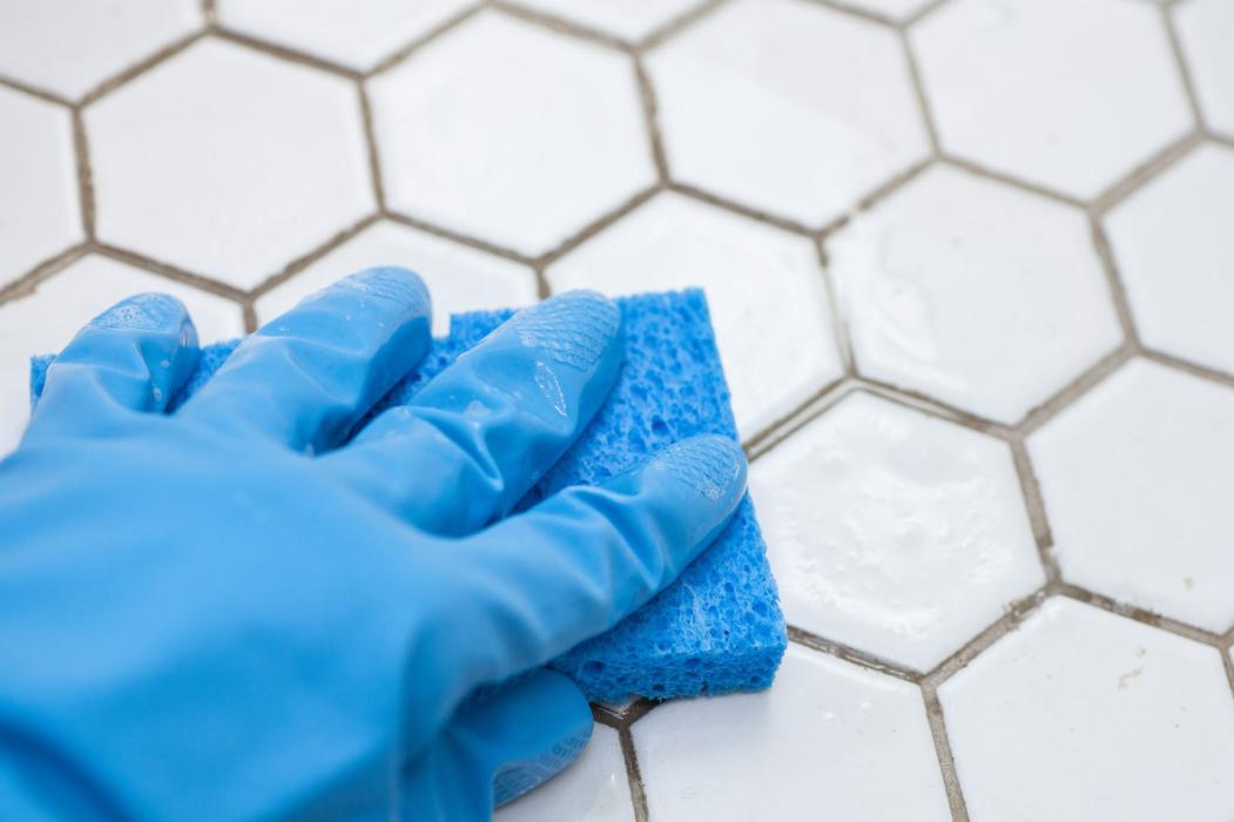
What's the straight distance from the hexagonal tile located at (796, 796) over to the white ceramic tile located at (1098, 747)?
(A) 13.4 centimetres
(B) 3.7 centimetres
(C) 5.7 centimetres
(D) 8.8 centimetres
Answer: C
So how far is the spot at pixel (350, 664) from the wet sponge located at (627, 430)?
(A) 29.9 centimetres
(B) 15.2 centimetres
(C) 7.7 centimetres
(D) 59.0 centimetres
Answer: C
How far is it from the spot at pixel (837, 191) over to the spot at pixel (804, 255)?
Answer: 1.6 centimetres
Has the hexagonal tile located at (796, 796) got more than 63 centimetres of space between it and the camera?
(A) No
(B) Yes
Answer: A
